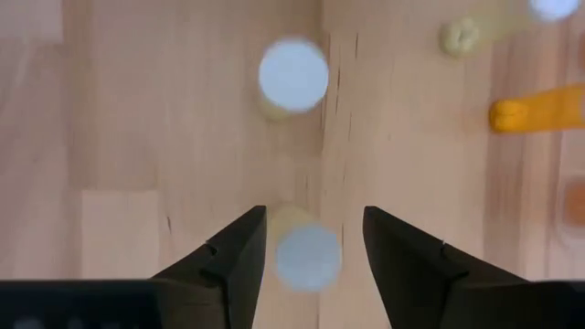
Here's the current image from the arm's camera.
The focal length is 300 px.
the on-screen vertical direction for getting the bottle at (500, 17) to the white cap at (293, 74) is down
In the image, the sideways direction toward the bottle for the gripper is right.
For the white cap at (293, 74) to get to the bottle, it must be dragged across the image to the right.
